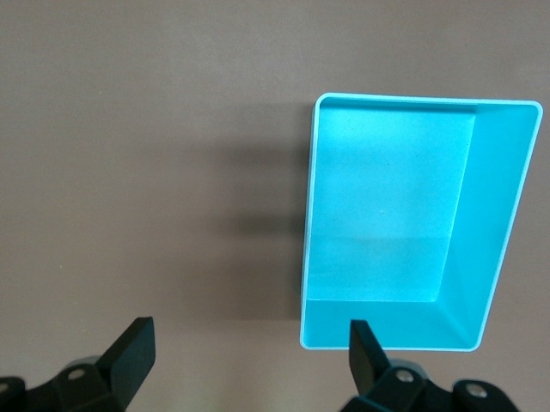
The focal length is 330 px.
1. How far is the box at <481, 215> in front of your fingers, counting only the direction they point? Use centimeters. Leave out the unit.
27.0
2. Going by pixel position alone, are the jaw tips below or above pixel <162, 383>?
above
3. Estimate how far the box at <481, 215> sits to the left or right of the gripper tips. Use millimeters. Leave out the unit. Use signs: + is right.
+282
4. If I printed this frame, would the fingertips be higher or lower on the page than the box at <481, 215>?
lower
